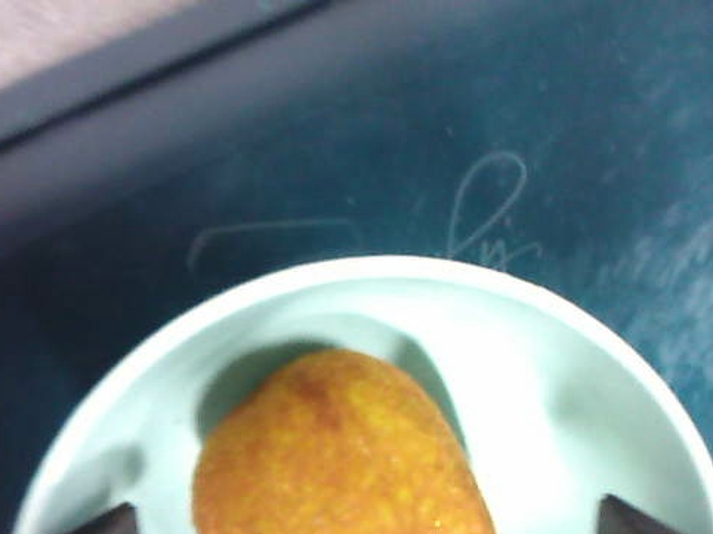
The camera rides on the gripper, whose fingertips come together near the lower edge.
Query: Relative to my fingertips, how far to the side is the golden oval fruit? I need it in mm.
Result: left: 5 millimetres
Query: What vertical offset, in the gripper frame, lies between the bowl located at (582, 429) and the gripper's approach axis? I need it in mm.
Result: up: 2 millimetres
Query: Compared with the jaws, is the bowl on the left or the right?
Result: right
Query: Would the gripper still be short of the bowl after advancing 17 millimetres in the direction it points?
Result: yes
